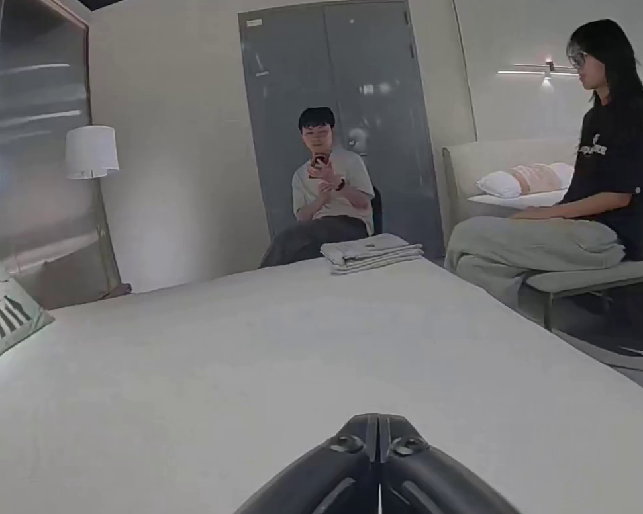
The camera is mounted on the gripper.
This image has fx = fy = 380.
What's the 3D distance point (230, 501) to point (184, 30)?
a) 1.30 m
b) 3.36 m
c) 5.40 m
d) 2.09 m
b)
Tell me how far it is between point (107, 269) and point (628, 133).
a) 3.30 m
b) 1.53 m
a)
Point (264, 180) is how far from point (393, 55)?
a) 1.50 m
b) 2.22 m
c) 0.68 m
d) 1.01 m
a)
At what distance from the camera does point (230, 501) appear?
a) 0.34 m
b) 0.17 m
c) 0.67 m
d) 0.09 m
a)
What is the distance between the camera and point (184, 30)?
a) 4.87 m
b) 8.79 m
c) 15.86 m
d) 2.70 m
d)
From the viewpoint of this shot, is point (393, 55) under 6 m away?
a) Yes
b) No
a)
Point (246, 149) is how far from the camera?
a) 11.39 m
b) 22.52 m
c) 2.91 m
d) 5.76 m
c)
